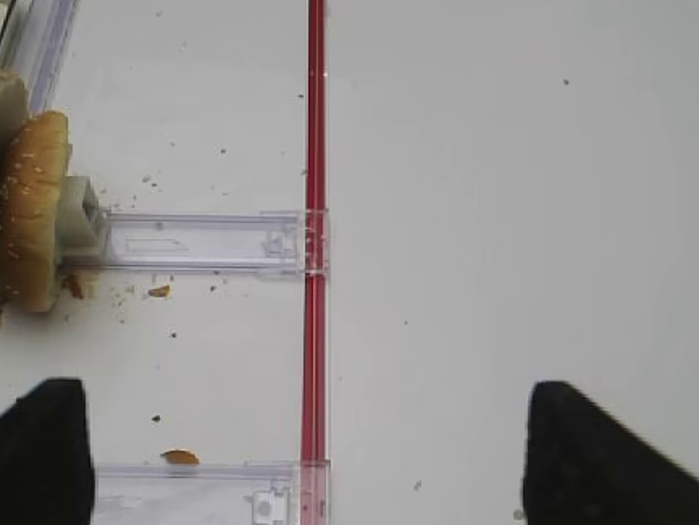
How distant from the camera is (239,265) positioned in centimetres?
40.1

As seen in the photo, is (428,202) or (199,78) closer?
(428,202)

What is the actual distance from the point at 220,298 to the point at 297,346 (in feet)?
0.155

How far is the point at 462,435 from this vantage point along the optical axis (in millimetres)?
359

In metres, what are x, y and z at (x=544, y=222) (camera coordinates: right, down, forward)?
(0.104, -0.022, 0.428)

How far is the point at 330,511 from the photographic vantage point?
33.7 centimetres

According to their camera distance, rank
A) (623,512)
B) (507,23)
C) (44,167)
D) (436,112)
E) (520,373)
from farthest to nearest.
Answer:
(507,23) → (436,112) → (520,373) → (44,167) → (623,512)

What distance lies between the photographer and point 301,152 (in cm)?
44.6

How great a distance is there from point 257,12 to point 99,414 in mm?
287

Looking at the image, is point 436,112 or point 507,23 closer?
point 436,112

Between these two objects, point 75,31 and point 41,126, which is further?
point 75,31

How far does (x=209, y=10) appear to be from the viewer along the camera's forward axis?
1.675 ft

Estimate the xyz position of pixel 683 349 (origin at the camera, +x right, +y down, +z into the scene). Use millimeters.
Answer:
(159, 41, 390)

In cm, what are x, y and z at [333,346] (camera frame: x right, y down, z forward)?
(-0.8, 4.0, 37.9)

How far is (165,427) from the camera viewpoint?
0.352 meters

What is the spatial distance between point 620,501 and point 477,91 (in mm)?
415

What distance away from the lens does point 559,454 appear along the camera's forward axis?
0.107 metres

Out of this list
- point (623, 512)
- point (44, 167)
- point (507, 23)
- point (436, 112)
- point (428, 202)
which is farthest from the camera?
point (507, 23)

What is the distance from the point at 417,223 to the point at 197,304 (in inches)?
4.88

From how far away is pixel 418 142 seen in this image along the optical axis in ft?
1.493

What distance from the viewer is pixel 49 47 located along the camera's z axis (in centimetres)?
47.9

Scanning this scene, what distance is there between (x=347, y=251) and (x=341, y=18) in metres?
0.185

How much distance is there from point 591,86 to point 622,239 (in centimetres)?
11.5
